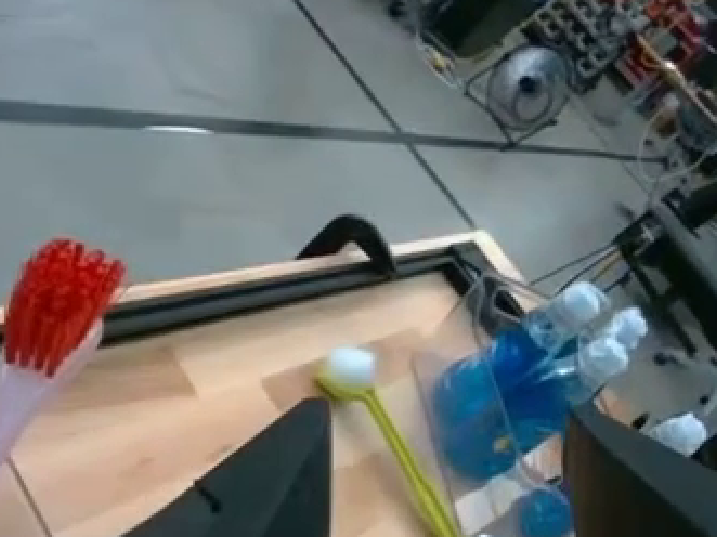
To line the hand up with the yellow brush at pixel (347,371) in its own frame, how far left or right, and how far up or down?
left 4.6 cm; down 16.8 cm
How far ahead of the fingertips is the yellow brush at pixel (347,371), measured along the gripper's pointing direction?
about 38.6 cm
